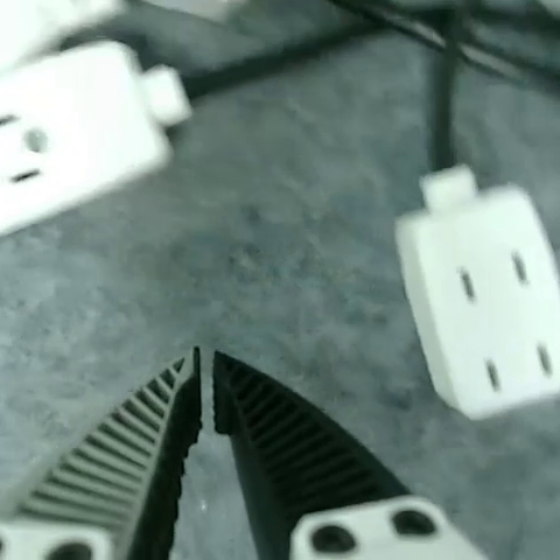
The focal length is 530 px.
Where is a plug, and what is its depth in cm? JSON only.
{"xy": [483, 288], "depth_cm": 11.9}
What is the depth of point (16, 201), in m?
0.12
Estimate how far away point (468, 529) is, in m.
0.14
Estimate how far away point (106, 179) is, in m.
0.12
